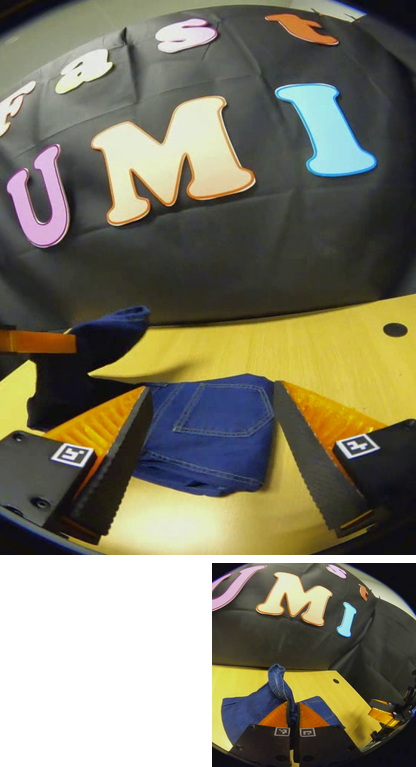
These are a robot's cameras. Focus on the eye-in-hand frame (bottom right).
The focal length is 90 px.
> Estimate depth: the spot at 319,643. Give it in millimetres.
532 millimetres
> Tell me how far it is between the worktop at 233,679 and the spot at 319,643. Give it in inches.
20.1 inches
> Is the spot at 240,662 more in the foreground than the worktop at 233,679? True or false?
False
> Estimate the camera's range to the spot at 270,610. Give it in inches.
10.4 inches
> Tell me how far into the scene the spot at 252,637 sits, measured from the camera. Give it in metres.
0.295 metres
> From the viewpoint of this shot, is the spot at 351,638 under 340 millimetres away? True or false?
False
